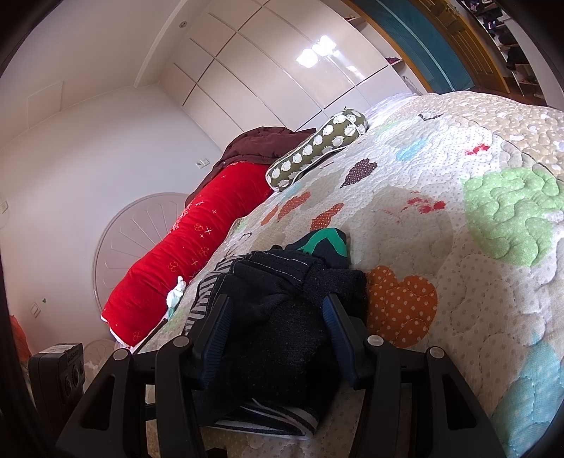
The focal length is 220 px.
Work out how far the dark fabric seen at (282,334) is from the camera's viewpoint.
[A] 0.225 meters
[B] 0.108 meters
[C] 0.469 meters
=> B
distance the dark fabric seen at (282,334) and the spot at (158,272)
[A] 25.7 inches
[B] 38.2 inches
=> A
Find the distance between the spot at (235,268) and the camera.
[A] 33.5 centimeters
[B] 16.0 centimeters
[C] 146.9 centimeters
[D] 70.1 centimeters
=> B
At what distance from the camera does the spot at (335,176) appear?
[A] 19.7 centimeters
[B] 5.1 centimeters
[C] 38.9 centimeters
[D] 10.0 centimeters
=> C
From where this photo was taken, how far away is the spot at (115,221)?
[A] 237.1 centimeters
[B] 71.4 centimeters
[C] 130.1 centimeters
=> C
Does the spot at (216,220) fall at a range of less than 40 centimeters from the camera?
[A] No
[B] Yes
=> A
